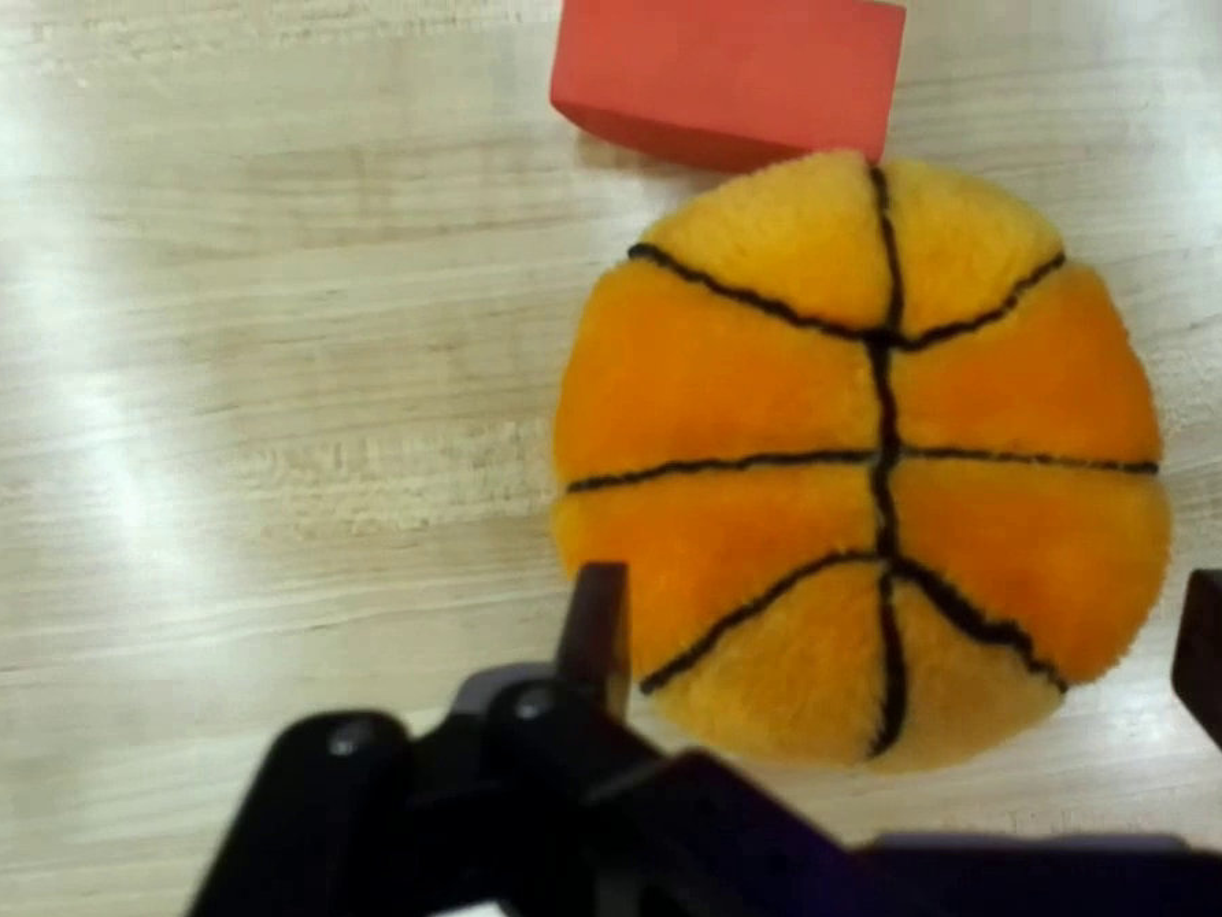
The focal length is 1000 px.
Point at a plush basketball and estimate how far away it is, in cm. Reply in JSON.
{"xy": [856, 426], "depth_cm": 18.1}
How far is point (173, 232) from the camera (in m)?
0.275
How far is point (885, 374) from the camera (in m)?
0.181
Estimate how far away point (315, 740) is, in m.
0.104
